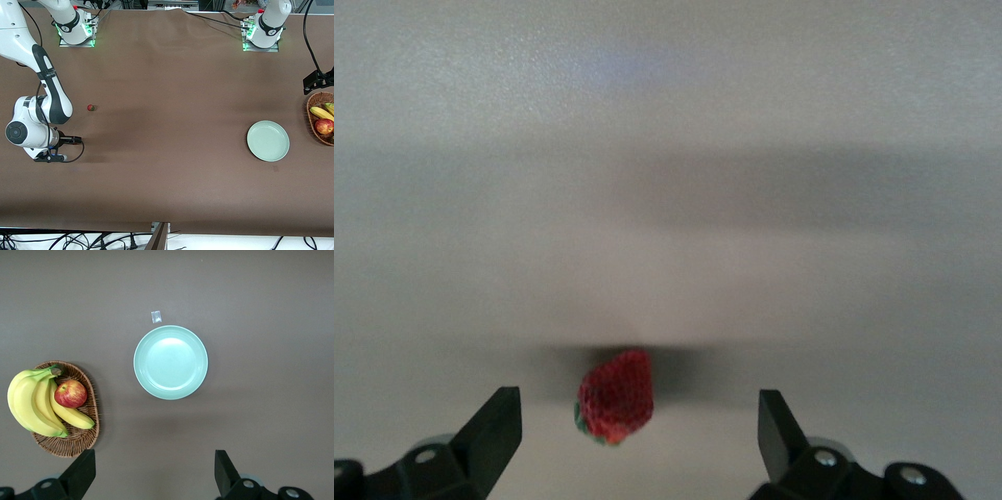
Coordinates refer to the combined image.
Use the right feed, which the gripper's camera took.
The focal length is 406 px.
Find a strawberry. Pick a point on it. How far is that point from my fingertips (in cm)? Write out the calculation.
Where the fingertips would meet: at (644, 398), depth ~ 16.4 cm
Strawberry: at (616, 398), depth ~ 15.7 cm
Forward = object depth - fingertip depth = 15.7 - 16.4 = -0.7 cm
Right of the fingertips ~ -1.0 cm
Down from the fingertips ~ -0.2 cm
Straight-line distance = sqrt(forward**2 + right**2 + down**2) = sqrt((-0.7)**2 + (-1.0)**2 + (-0.2)**2) = 1.2 cm
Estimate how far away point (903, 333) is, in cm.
17.1
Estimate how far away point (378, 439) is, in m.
0.193
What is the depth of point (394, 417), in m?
0.190
